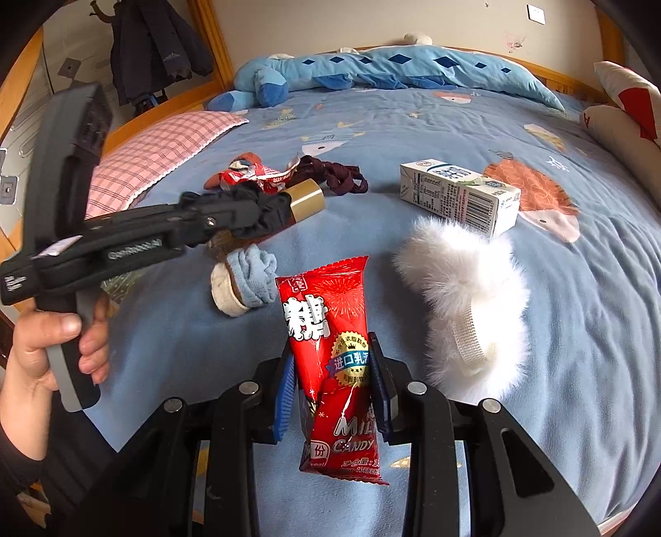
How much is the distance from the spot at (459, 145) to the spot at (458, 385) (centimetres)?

36.6 centimetres

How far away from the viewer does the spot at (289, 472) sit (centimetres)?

11.4 centimetres

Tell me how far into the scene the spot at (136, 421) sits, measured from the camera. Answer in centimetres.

14.1 centimetres

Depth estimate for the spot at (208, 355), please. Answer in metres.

0.169 metres

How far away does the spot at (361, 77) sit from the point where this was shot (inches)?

29.4 inches

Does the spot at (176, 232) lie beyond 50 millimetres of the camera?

yes

